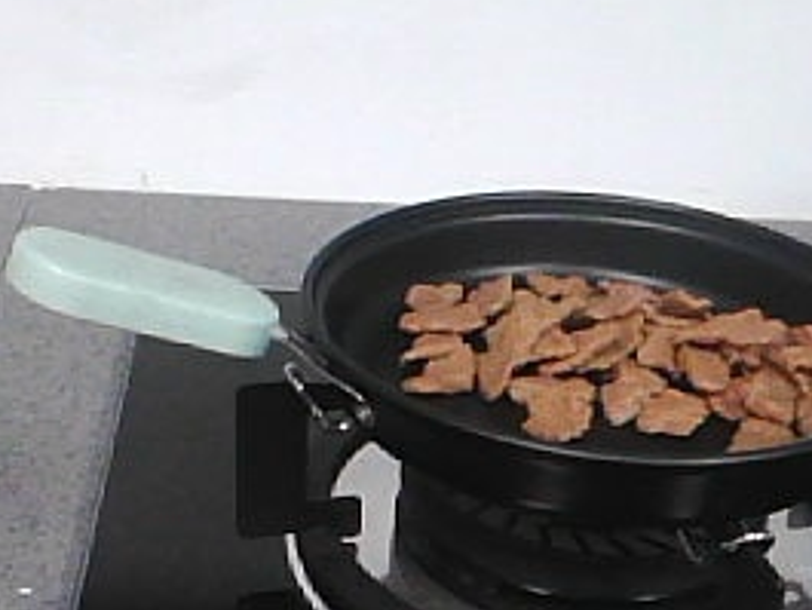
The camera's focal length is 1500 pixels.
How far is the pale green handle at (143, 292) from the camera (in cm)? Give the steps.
Actual size ≈ 6.3 cm
Edges: (9, 257), (276, 328)
Apparent size = √((276 - 9)² + (328 - 257)²) = 276 px
Distance from the camera = focal length × actual size / apparent size = 1500 × 6.3 / 276 = 34.2 cm
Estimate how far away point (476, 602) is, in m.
0.421
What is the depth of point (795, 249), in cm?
45.9
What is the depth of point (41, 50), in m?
0.646
